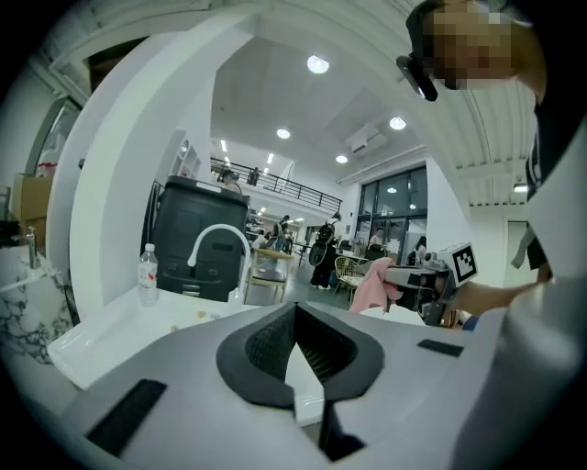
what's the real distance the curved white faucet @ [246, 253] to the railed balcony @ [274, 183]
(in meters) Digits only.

6.3

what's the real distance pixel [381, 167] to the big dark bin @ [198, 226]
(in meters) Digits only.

7.0

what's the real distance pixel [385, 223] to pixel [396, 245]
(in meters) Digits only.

1.1

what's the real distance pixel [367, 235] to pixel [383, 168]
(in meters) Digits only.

3.1

